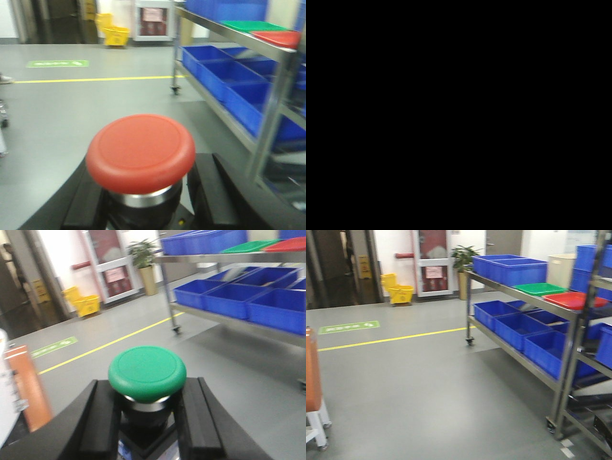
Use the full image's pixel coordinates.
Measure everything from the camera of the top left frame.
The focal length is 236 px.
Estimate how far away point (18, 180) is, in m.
1.464
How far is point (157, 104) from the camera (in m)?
2.414
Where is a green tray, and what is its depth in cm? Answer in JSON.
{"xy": [248, 25], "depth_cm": 150.5}
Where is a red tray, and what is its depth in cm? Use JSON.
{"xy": [282, 38], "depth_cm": 112.9}
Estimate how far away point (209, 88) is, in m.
1.795
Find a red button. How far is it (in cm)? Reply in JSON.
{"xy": [141, 150], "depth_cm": 8.6}
